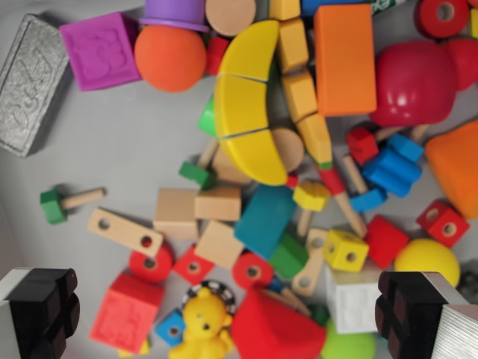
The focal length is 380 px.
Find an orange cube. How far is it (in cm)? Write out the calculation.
Location: (342, 26)
Edge pixels: (316, 61), (373, 58)
Apparent span = √((373 - 316)² + (61 - 58)²) = 57 px
True span ≈ 4.7 cm
Depth = focal length · true span / apparent span = 380 · 4.7 / 57 = 31.3 cm
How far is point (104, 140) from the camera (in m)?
0.399
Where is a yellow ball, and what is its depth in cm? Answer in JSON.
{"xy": [423, 254], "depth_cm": 38.0}
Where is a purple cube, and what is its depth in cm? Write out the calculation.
Location: (98, 43)
Edge pixels: (70, 60), (134, 44)
Apparent span = √((134 - 70)² + (60 - 44)²) = 66 px
True span ≈ 5.6 cm
Depth = focal length · true span / apparent span = 380 · 5.6 / 66 = 32.2 cm
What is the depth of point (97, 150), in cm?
40.2
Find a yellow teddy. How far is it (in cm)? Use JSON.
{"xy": [206, 339], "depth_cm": 42.2}
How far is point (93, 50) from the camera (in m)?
0.330
